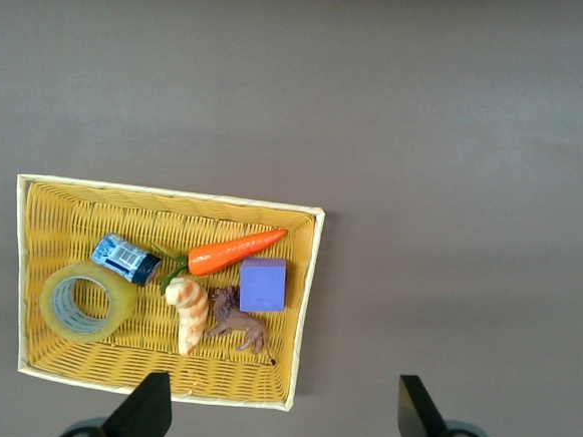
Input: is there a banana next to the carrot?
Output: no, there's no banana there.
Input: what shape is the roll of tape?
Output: round, like a ring
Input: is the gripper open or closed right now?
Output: it's open
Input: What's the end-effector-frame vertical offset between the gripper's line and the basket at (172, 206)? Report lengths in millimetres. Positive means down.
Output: -65
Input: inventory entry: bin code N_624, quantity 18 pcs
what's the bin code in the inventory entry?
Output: the bin code is N_624.
